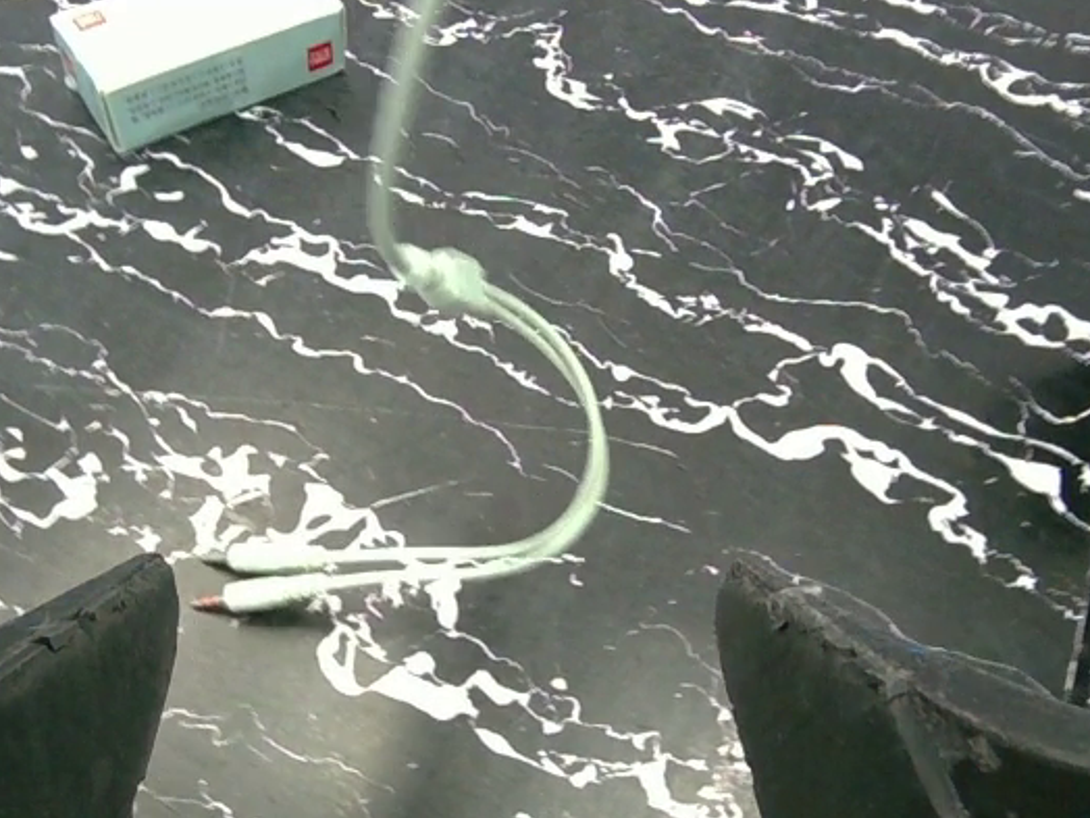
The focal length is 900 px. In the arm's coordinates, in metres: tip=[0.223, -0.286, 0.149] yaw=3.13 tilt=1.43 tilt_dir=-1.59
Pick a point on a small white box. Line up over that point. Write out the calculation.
Small white box: at (198, 44)
Going straight down, the gripper lands at: (427, 770)
Gap right in the image: about -0.102 m
Gap up in the image: about 0.284 m
Image right, in the arm's axes = (cos(yaw), sin(yaw)) = (cos(3.13), sin(3.13)) = (-1.000, 0.012)
Image up, in the arm's axes = (-sin(yaw), cos(yaw)) = (-0.012, -1.000)
Move = gap right * image right + gap up * image up = -0.102 * (-1.000, 0.012) + 0.284 * (-0.012, -1.000) = (0.099, -0.285) m
Target = tip + move = (0.223, -0.286) + (0.099, -0.285) = (0.322, -0.571) m
Length of the move = sqrt(0.099^2 + (-0.285)^2) = 0.302 m
Lined up before moving (within 0.02 m)? 0.302 >= 0.02, so no
